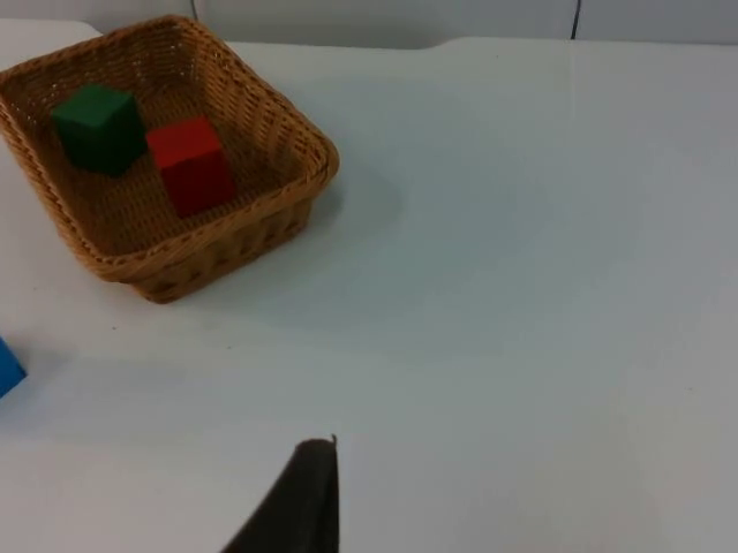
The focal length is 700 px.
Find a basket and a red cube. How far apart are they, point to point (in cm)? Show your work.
Basket: at (121, 227), depth ≈ 55.1 cm
Red cube: at (186, 149), depth ≈ 52.6 cm
Offset across the image ≈ 8.0 cm
Depth offset = 55.1 − 52.6 = 2.5 cm
Straight-line distance = √(offset across the image² + depth offset²) = √(8.0² + 2.5²) = 8.4 cm
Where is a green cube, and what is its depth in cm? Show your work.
Location: (98, 123)
Edges: (85, 87), (117, 176)
Span in the image = √((117 − 85)² + (176 − 87)²) = 95 px
True span ≈ 7.6 cm
Depth = focal length × true span ÷ span in the image = 700 × 7.6 ÷ 95 = 56.0 cm
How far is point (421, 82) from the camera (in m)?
0.680
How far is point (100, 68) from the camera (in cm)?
63.5
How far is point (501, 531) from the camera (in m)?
0.392
